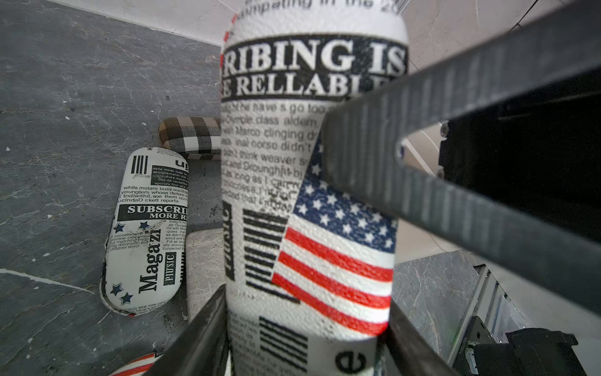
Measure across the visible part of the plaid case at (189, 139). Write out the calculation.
Actual size ≈ 5.6 cm
Edges: (189, 116), (189, 158)
Size in pixels = 158 - 116 = 42 px
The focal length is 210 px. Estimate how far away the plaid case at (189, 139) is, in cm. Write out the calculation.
Distance = focal length * actual size / size in pixels = 210 * 5.6 / 42 = 28.0 cm
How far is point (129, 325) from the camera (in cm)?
18.7
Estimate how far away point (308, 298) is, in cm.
6.2
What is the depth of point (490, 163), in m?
0.090
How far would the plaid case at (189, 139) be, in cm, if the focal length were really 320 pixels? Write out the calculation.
Distance = focal length * actual size / size in pixels = 320 * 5.6 / 42 = 42.7 cm
